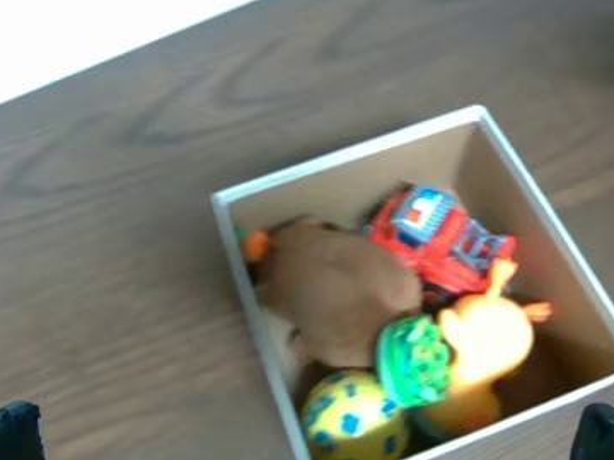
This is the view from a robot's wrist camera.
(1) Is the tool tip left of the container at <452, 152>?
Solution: Yes.
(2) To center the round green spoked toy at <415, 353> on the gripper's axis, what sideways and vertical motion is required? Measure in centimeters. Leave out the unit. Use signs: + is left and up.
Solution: [-6.5, -12.1]
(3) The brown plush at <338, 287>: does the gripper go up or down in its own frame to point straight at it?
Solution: down
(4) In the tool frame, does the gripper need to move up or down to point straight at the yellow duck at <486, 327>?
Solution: down
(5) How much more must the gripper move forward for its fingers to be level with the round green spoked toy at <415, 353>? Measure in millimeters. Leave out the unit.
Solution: 178
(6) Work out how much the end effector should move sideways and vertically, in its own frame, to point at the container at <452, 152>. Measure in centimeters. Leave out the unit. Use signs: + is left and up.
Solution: [-11.0, -4.7]
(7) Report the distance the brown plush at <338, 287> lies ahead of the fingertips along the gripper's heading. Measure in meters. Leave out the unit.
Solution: 0.214
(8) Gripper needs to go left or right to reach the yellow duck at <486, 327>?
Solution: right
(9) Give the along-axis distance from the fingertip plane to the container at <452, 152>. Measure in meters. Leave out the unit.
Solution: 0.312
